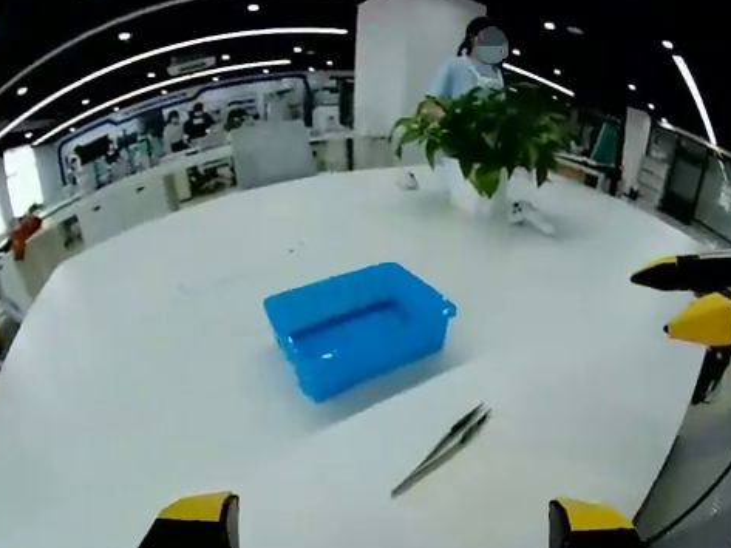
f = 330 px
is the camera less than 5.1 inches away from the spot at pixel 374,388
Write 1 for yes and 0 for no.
0

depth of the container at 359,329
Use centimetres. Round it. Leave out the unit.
37

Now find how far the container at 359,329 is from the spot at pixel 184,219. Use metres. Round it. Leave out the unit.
0.71

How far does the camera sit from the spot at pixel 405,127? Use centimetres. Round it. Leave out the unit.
72

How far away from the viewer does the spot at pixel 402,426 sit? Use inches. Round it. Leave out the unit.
10

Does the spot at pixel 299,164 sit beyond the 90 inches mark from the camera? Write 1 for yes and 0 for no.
0

